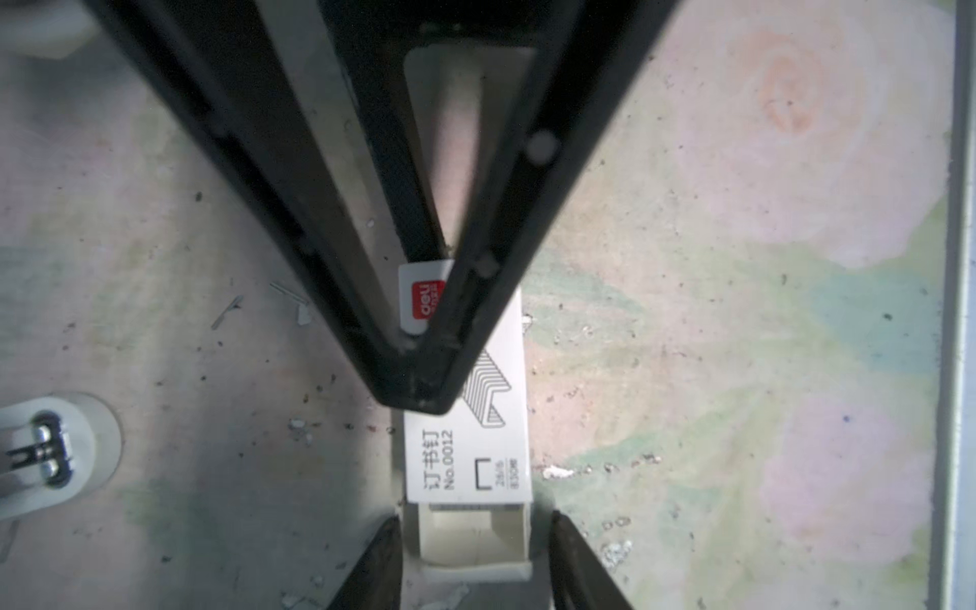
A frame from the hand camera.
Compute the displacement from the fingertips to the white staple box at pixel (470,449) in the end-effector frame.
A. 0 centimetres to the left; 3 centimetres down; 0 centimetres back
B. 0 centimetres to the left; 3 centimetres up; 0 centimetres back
B
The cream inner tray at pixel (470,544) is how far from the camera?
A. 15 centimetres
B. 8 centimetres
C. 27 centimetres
B
